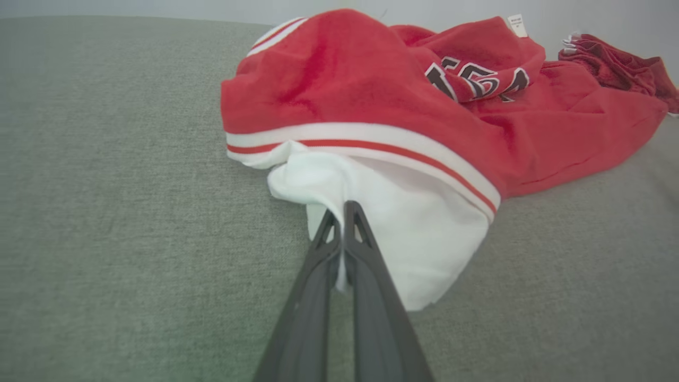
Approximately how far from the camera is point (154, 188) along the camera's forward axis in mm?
129

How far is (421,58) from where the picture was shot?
16.5cm

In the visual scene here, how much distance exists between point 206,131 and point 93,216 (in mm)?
73

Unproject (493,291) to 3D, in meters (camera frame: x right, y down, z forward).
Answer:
(0.079, 0.046, 0.132)

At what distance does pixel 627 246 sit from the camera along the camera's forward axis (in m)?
0.163

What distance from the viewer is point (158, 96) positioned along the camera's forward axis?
17.0 cm

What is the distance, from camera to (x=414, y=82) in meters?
0.133

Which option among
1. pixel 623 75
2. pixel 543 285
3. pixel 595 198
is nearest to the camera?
pixel 543 285

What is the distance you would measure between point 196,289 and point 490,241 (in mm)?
154

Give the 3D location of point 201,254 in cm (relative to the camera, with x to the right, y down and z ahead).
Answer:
(-6.4, 2.4, 11.6)

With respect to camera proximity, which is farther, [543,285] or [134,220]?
[543,285]

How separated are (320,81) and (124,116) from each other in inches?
4.96

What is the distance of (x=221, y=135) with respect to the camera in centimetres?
15.6

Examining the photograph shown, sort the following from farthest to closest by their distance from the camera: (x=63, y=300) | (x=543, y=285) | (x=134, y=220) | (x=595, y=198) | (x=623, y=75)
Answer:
(x=623, y=75)
(x=595, y=198)
(x=543, y=285)
(x=134, y=220)
(x=63, y=300)

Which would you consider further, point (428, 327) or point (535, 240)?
point (535, 240)

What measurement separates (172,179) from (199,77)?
4.05 inches

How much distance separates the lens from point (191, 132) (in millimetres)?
154

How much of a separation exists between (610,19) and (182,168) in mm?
968

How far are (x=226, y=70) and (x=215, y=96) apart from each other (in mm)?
38

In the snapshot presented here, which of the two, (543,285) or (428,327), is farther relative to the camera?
(543,285)

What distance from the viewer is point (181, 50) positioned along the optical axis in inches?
8.58

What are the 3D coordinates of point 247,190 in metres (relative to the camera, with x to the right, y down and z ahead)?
(-0.050, -0.007, 0.137)

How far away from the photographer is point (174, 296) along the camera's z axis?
106 millimetres
